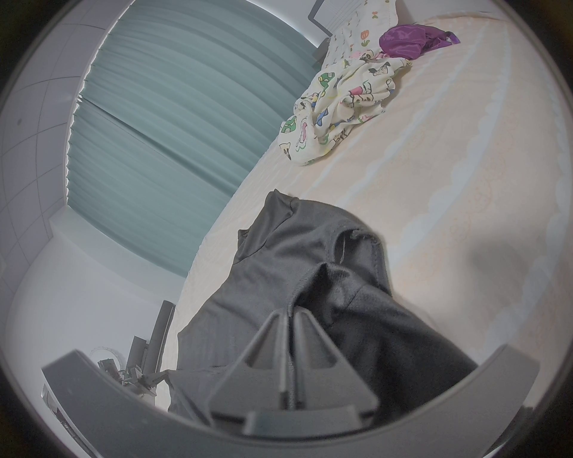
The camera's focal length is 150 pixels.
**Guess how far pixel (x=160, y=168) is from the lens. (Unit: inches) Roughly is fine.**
Approx. 49 in

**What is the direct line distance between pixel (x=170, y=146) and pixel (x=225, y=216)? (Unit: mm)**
Approx. 1070 mm

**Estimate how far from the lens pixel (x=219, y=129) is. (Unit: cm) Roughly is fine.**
Approx. 117 cm

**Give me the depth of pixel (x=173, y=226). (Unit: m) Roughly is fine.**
Approx. 1.66 m

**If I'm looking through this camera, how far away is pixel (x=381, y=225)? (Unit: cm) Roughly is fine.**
Approx. 11 cm

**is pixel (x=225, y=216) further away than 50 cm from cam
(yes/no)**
Yes

